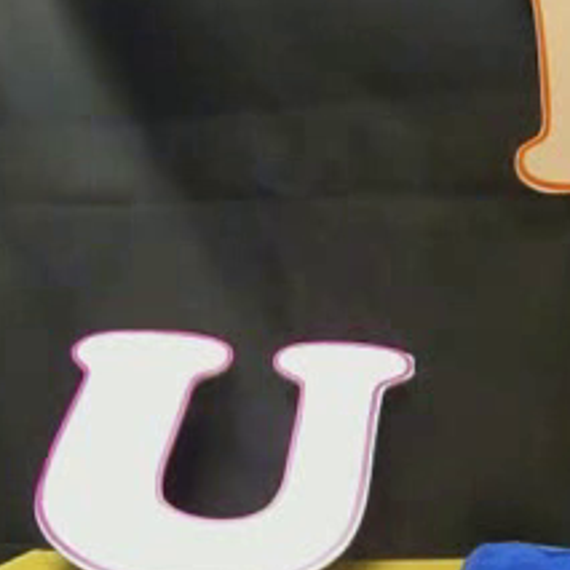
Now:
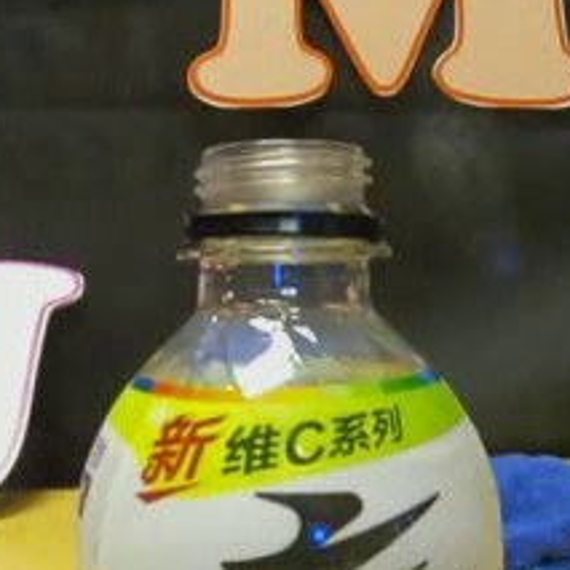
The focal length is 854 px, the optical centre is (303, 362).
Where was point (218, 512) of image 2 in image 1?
out of view
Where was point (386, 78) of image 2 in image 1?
out of view
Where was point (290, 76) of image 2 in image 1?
out of view
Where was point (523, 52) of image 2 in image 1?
out of view
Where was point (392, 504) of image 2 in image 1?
out of view
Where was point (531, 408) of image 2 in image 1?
out of view
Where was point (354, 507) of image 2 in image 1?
out of view
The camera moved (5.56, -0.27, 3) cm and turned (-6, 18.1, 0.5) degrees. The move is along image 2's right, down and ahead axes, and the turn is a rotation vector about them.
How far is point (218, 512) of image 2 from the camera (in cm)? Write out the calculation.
Match in image 1: out of view, so can't triangulate
Estimated depth ≈ 10.4 cm
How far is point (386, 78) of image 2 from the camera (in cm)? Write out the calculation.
Match in image 1: out of view, so can't triangulate
Estimated depth ≈ 73.5 cm
